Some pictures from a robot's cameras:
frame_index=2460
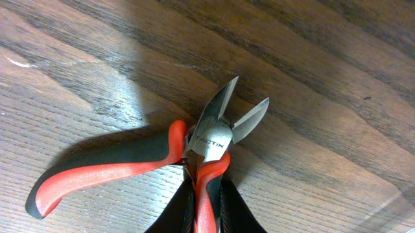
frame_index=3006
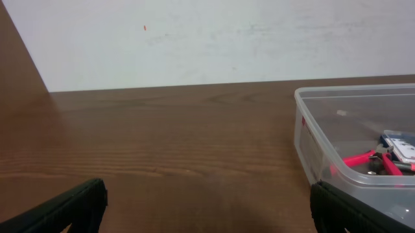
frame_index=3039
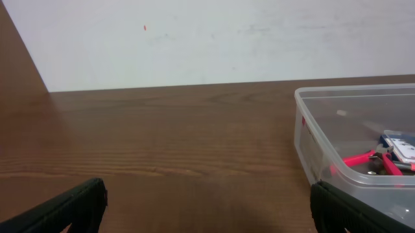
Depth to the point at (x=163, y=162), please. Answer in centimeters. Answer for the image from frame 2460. 8.3 centimeters
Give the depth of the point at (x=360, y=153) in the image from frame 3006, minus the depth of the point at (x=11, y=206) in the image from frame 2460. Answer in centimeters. 22.4 centimeters
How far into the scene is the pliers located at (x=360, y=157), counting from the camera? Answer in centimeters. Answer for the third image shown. 30.0 centimeters
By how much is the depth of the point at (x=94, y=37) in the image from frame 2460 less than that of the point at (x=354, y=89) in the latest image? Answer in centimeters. 25.0 centimeters
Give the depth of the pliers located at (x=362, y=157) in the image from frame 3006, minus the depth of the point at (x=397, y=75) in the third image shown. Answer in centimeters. -27.7 centimeters
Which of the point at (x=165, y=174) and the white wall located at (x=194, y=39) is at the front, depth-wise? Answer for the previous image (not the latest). The point at (x=165, y=174)
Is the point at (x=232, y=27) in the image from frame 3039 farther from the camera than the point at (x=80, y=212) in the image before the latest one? Yes
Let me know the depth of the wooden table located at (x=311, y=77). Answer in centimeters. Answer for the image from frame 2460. 6.8 centimeters
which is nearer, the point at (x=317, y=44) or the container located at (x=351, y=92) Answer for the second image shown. The container located at (x=351, y=92)
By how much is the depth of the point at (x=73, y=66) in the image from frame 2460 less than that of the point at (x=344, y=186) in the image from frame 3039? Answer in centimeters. 12.8 centimeters
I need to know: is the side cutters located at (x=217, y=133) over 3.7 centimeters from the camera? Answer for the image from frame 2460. Yes
